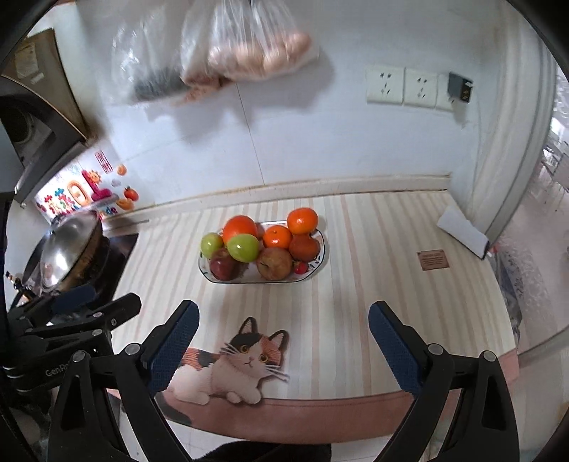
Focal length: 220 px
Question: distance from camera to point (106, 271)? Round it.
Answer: approx. 51 centimeters

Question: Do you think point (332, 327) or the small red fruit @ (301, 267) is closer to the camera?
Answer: point (332, 327)

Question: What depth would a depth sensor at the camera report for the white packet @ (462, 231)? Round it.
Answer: approx. 41 centimeters

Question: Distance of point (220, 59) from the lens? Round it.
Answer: approx. 25 centimeters

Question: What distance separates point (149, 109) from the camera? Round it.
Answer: approx. 38 centimeters

